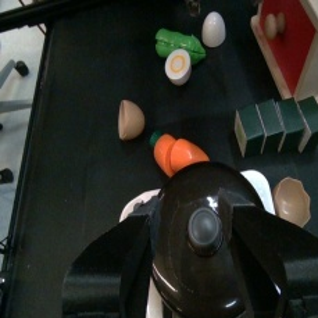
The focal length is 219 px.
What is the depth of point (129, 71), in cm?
37.7
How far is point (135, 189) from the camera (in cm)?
30.3
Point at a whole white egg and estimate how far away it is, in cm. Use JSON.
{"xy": [214, 28], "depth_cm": 34.4}
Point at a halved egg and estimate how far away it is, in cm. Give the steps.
Location: (179, 67)
Endpoints: (165, 67), (190, 67)
Span in pixels = 190 − 165 = 25 px
Real span ≈ 3.9 cm
Depth = focal length × real span / span in pixels = 219 × 3.9 / 25 = 34.2 cm
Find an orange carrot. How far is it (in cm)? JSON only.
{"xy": [178, 150], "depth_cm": 27.4}
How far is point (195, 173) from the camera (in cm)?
22.1
